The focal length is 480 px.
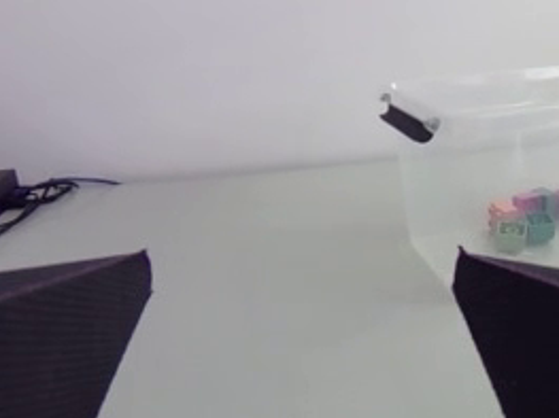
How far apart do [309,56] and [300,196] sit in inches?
9.04

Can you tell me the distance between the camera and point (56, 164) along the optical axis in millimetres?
826

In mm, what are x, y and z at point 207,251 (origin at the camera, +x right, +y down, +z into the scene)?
(-86, 51, 568)

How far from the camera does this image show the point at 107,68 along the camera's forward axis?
2.475ft

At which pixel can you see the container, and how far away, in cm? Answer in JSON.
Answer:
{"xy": [534, 170], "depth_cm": 35.5}

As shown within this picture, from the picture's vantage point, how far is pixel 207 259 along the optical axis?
0.550m

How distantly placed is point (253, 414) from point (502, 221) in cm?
25.4

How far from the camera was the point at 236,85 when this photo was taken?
76.2 centimetres

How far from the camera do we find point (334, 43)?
2.396ft

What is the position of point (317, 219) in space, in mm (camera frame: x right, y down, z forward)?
(49, 14, 616)

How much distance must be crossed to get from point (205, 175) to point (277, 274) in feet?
1.201

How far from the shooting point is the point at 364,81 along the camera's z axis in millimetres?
754

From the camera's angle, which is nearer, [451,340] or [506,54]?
[451,340]

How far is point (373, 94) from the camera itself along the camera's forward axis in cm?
76.1

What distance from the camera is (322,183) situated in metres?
0.731

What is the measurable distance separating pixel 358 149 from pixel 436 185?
15.67 inches

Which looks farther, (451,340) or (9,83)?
(9,83)

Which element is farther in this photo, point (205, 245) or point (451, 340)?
point (205, 245)
